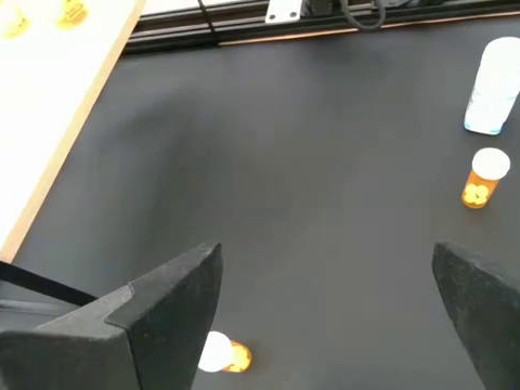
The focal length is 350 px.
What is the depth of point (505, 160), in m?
0.279
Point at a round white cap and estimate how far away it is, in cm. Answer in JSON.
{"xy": [218, 352], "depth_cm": 25.2}
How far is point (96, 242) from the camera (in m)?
0.398
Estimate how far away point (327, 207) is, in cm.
36.1
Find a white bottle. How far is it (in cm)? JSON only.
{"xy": [509, 52], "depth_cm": 30.4}
